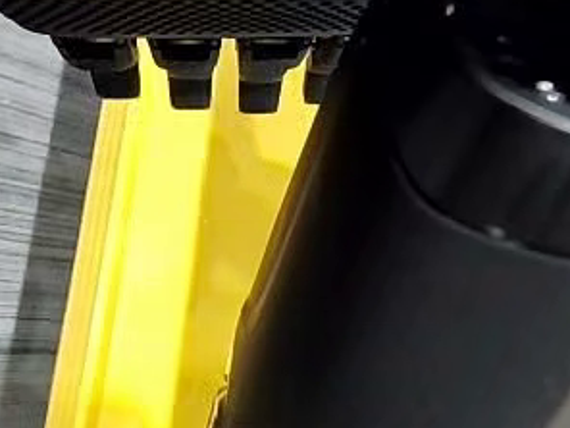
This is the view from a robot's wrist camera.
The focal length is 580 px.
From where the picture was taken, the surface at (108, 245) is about 19.5 inches away.
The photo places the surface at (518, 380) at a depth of 3.1 inches.
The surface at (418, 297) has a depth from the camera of 2.9 inches.
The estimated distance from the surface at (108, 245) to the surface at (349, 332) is 17.5 inches.
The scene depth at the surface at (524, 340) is 3.0 inches.
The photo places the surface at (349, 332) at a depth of 3.2 inches.
